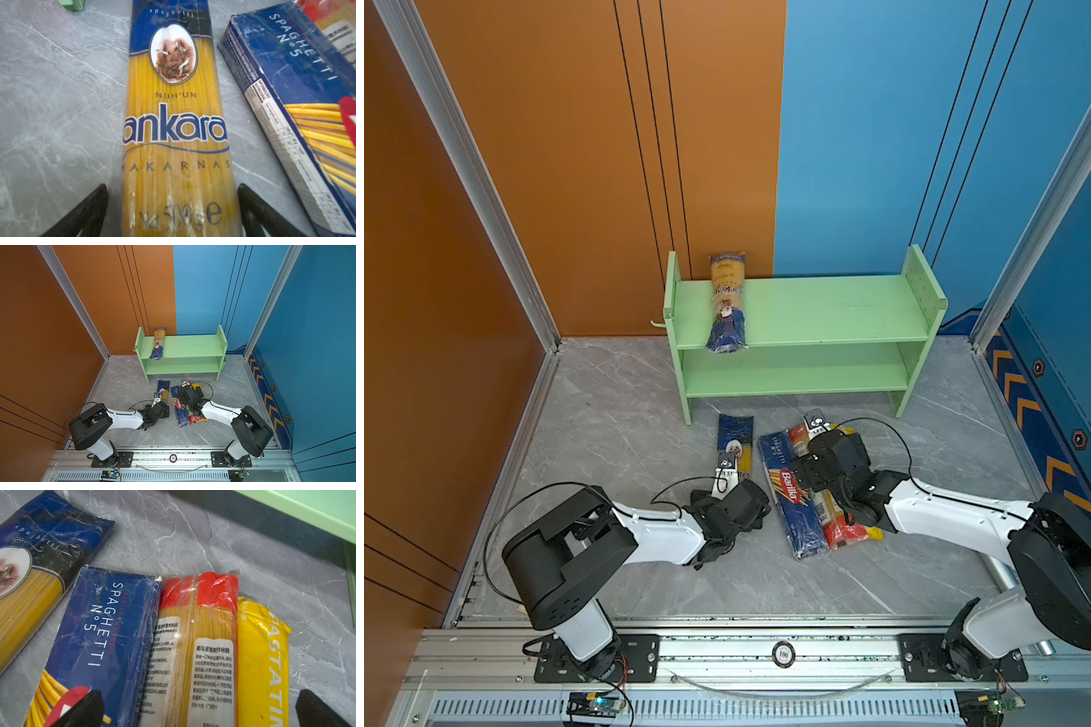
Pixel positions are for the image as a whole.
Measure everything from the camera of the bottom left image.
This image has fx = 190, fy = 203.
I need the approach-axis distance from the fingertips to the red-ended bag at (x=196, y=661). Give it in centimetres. 5.0
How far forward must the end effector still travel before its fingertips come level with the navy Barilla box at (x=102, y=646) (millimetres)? 50
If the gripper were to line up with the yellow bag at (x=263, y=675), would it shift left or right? right
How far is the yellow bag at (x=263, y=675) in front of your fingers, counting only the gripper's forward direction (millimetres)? 58
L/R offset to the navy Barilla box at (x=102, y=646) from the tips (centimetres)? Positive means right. -7.4
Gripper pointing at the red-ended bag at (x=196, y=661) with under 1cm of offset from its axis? no
